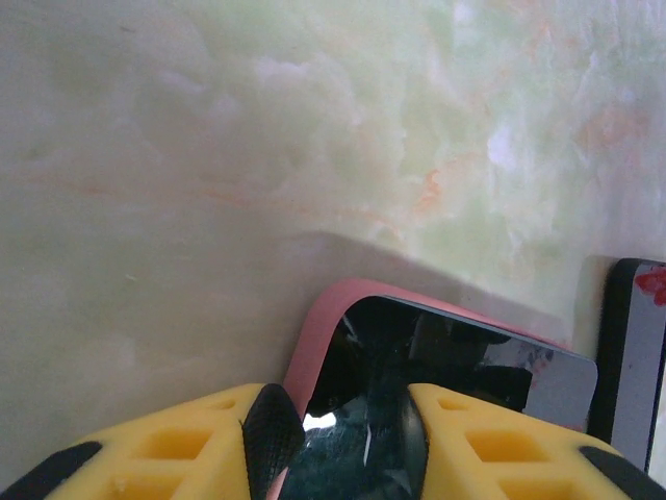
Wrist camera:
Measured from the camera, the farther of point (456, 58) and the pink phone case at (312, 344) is point (456, 58).
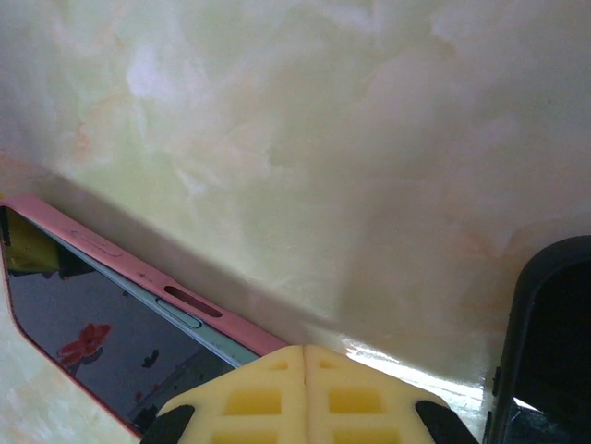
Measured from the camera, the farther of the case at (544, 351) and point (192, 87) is point (192, 87).
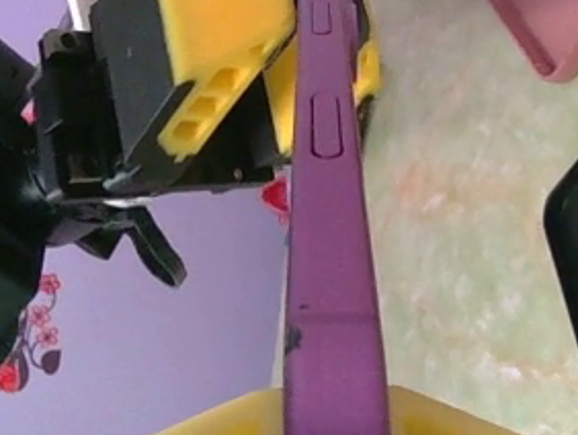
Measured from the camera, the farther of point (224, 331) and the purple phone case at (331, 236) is point (224, 331).
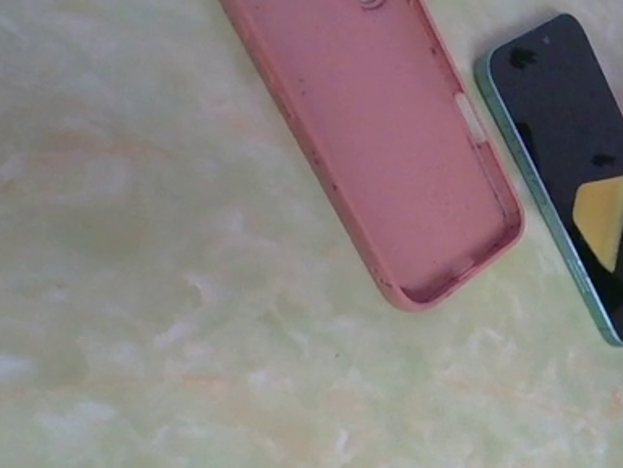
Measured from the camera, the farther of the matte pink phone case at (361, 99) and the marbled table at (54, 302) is the matte pink phone case.
